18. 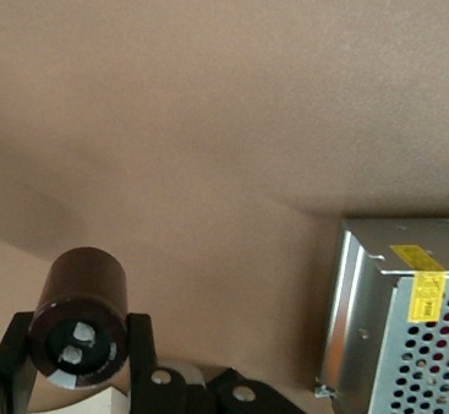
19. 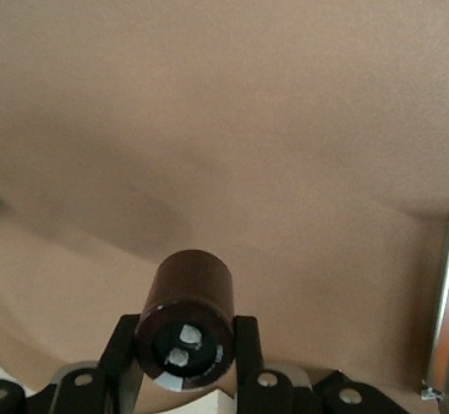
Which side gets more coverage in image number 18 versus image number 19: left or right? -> Right
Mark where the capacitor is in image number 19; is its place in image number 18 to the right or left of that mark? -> Left
